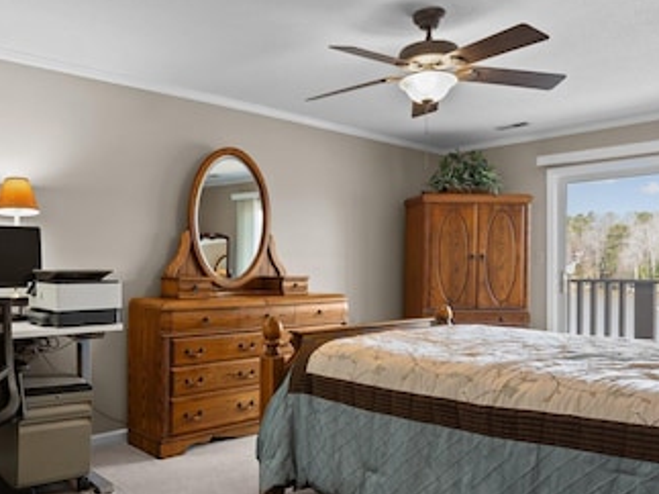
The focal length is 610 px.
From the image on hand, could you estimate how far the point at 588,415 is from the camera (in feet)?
6.82

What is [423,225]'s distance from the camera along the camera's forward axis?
5.74 metres

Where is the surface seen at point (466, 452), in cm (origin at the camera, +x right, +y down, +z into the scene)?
(48, 75, 229)

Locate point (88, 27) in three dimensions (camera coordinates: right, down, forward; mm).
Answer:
(-1260, -1142, 3058)

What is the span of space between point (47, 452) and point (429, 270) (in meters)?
3.77

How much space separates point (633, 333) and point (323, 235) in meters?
2.73

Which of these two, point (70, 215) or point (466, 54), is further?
point (70, 215)

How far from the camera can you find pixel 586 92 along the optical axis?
468 cm

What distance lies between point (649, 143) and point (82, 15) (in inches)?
176

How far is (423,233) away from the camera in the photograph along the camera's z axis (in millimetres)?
5741

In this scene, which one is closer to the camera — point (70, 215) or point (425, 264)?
point (70, 215)

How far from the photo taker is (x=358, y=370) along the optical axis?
8.76 feet

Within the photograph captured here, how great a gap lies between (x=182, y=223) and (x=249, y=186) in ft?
2.12

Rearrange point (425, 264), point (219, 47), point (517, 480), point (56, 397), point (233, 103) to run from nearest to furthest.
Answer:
point (517, 480) < point (56, 397) < point (219, 47) < point (233, 103) < point (425, 264)

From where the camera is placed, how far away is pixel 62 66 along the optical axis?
3.55 m

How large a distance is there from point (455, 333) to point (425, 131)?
292 centimetres

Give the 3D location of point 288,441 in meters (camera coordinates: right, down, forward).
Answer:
(-0.20, 0.92, 2.82)

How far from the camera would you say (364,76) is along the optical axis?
161 inches

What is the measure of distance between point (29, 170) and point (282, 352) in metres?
1.87

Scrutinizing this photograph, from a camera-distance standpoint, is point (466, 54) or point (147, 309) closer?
point (466, 54)

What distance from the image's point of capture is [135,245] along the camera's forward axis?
3969 mm

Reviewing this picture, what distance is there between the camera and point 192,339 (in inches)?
146

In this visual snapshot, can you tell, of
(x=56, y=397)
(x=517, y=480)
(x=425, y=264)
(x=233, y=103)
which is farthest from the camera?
(x=425, y=264)
